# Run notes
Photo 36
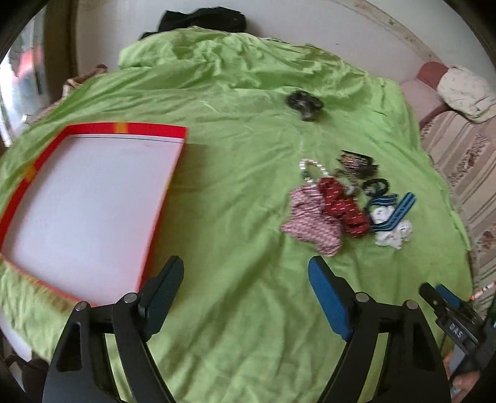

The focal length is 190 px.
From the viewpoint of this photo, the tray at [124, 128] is 25.2 cm away.
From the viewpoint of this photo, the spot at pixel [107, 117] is 29.1 cm away.
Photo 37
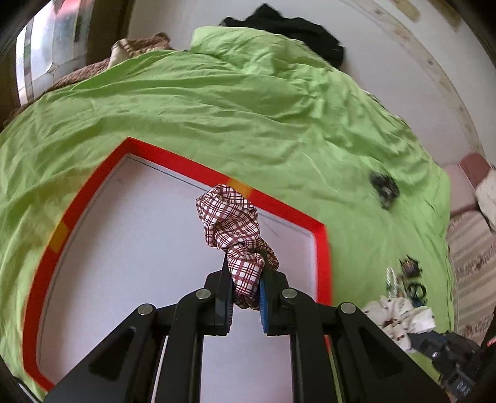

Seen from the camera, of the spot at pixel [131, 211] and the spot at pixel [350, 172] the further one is the spot at pixel [350, 172].
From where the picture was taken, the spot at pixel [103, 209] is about 14.5 cm away.
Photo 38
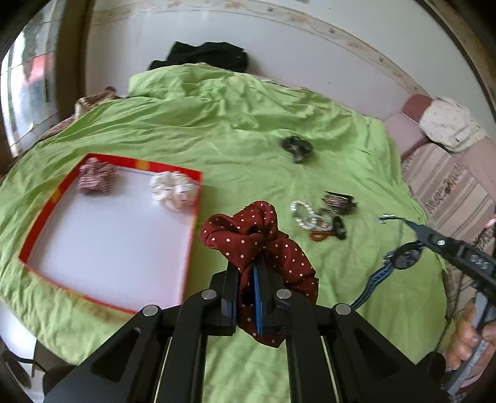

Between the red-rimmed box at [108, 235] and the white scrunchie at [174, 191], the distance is 12.5 cm.
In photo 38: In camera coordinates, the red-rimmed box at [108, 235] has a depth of 22.2 cm.
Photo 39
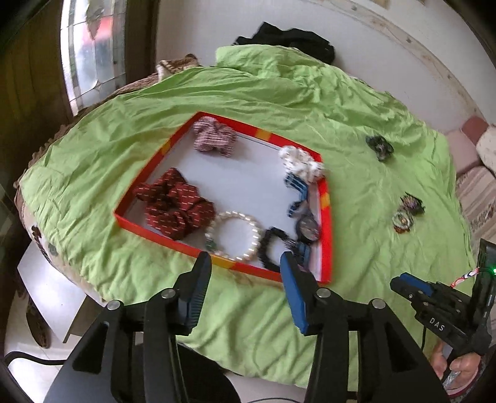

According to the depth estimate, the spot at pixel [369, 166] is 43.3 cm from the camera.
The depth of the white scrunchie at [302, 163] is 29.5 cm.
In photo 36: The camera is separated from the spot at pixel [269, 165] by 28.4 cm.
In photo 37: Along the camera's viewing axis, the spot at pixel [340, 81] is 39.2 cm out.
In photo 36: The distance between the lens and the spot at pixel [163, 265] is 16.5 cm.
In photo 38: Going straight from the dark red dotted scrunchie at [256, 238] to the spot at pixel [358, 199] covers 49.6 cm.
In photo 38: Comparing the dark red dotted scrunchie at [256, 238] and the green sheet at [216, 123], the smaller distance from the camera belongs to the dark red dotted scrunchie.
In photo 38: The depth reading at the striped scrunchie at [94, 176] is 24.4 cm.
